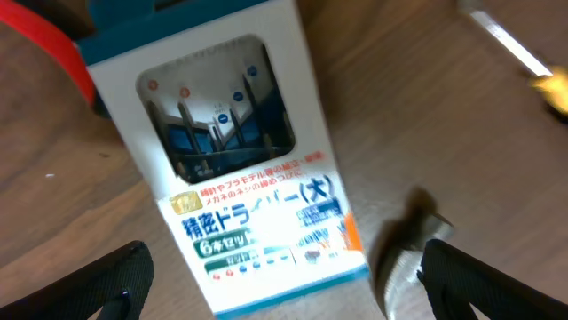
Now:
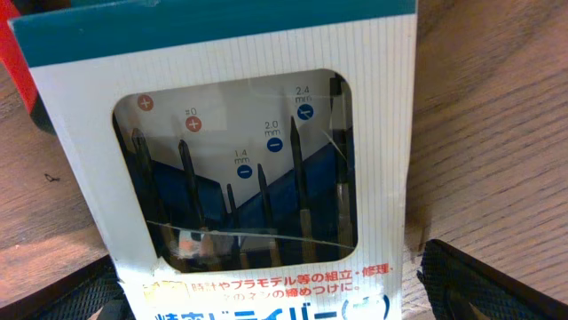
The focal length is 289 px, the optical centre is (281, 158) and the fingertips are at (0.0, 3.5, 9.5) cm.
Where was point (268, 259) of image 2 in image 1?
[245, 164]
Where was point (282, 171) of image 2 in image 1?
[246, 113]
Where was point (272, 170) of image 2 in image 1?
[239, 113]
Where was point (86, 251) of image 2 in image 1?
[133, 207]
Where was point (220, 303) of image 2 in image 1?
[221, 202]
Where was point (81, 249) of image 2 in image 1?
[130, 206]
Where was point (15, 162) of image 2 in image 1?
[80, 149]
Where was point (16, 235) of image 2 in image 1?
[86, 203]
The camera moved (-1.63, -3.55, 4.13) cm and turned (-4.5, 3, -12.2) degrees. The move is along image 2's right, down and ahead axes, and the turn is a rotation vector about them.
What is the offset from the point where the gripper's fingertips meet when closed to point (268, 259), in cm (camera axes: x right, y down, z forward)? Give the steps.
In image 1: (245, 164)
Lens distortion: small
With the camera's turn undone = (245, 164) rotated by (4.5, -3, 12.2) degrees = (231, 132)
Parallax in y = 132 − 259 = -127 px
Pixels from centre = 132 − 158 = -26 px
Depth = (focal length × move down − pixels from centre × move ahead) ÷ parallax = (289 × (-3.55) − (-26) × 4.13) ÷ (-127) = (-1025.95 − (-107.38)) ÷ (-127) = -918.57 ÷ (-127) = 7.2 cm
Right of the camera = (x − centre x) × depth ÷ focal length = (268 − 281) × 7.2 ÷ 289 = -0.3 cm
Down from the camera = (y − centre y) × depth ÷ focal length = (259 − 158) × 7.2 ÷ 289 = 2.5 cm
Offset = (right, down, depth) − fingertips = (-0.3, 2.5, 7.2) − (0.0, 3.5, 9.5) = (-0.3, -1.0, -2.3) cm
Would closing now pinch that exact spot? maybe
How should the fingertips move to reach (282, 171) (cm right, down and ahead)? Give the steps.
In image 1: (246, 113)
Lens distortion: small
With the camera's turn undone = (246, 113) rotated by (4.5, -3, 12.2) degrees = (243, 81)
Parallax in y = 81 − 171 = -90 px
Pixels from centre = 81 − 158 = -77 px
Depth = (focal length × move down − pixels from centre × move ahead) ÷ parallax = (289 × (-3.55) − (-77) × 4.13) ÷ (-90) = (-1025.95 − (-318.01)) ÷ (-90) = -707.94 ÷ (-90) = 7.9 cm
Right of the camera = (x − centre x) × depth ÷ focal length = (282 − 281) × 7.9 ÷ 289 = 0.0 cm
Down from the camera = (y − centre y) × depth ÷ focal length = (171 − 158) × 7.9 ÷ 289 = 0.4 cm
Offset = (right, down, depth) − fingertips = (0.0, 0.4, 7.9) − (0.0, 3.5, 9.5) = (0.0, -3.1, -1.6) cm
Would closing now pinch that exact spot? no
